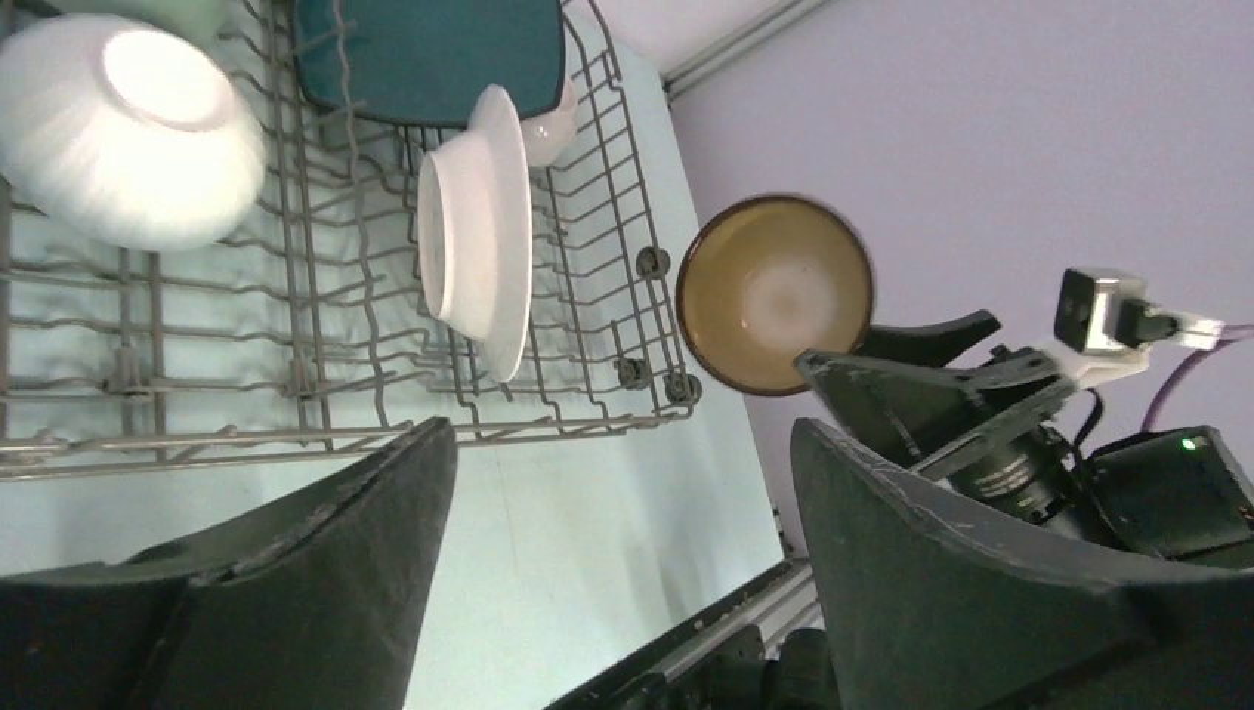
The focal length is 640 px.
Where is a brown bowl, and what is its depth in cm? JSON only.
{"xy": [777, 281], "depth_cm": 35.3}
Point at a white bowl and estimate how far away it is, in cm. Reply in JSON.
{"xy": [132, 148], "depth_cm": 28.6}
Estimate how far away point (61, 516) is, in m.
0.283
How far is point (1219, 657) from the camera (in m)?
0.046
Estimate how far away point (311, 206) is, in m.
0.419
